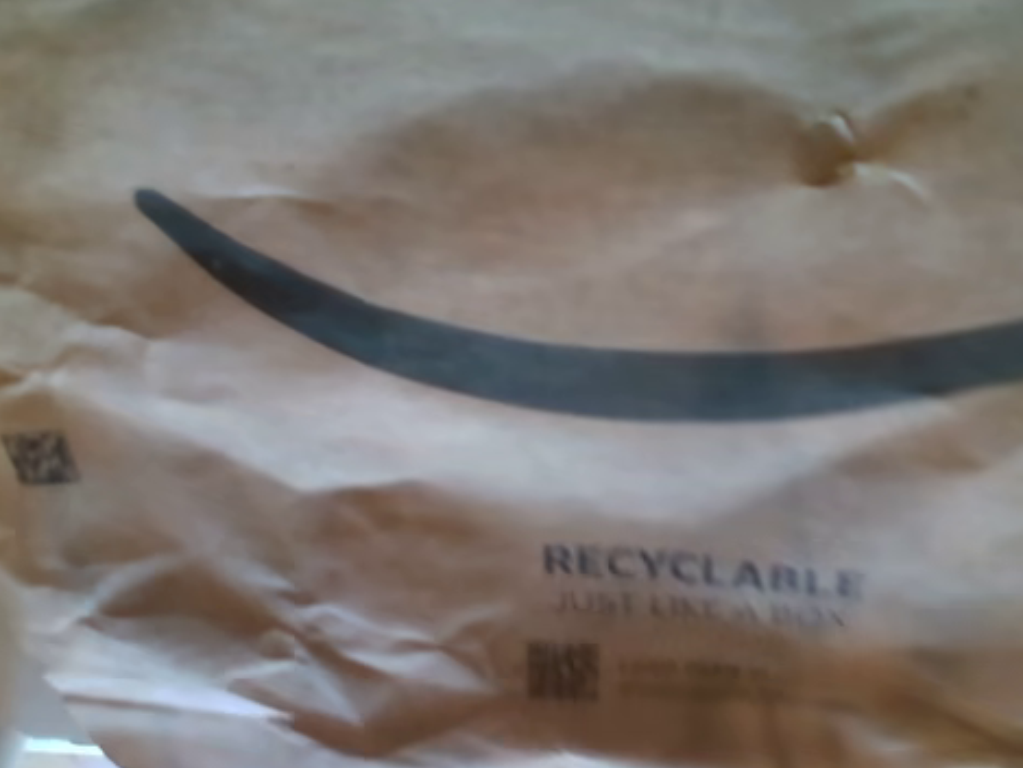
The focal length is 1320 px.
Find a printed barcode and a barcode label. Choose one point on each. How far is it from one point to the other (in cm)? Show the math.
Printed barcode: at (563, 668), depth ≈ 41.6 cm
Barcode label: at (40, 454), depth ≈ 38.0 cm
Difference in the image plane ≈ 16.4 cm
Depth difference = 41.6 − 38.0 = 3.6 cm
Distance = √(difference in the image plane² + depth difference²) = √(16.4² + 3.6²) = 16.8 cm
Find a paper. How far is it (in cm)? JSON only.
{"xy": [491, 404], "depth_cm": 34.4}
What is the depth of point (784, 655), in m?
0.398
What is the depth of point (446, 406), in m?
0.347
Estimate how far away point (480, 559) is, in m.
0.390
